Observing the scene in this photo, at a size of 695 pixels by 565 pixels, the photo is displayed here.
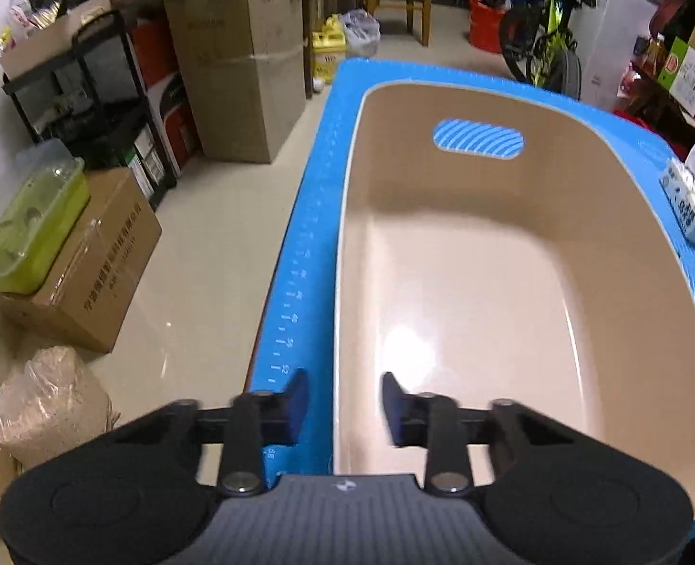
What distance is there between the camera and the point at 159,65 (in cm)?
74.5

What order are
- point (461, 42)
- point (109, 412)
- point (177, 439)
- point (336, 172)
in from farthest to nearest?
point (461, 42)
point (109, 412)
point (336, 172)
point (177, 439)

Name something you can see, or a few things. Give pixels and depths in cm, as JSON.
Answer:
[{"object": "beige bin", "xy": [633, 248], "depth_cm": 18.9}]

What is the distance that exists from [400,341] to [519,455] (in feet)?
0.601

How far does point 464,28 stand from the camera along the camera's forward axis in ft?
6.698

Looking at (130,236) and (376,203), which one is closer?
(376,203)

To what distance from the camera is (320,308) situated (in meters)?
0.256

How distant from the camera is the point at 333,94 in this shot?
0.443 meters

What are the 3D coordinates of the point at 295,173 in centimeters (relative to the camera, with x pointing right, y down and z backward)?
(-15.6, -33.2, -103.8)

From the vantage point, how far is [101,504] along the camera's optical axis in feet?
0.137

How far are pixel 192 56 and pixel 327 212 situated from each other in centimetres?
81.7

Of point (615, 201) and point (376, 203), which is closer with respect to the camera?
point (615, 201)

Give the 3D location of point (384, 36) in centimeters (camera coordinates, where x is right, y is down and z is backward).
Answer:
(22.4, -150.6, -178.9)

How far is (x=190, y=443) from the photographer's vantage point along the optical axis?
0.074 m

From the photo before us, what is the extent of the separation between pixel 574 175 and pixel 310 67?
4.091 ft

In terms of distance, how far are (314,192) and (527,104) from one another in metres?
0.208

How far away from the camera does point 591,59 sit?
1040 millimetres

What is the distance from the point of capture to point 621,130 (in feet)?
1.533
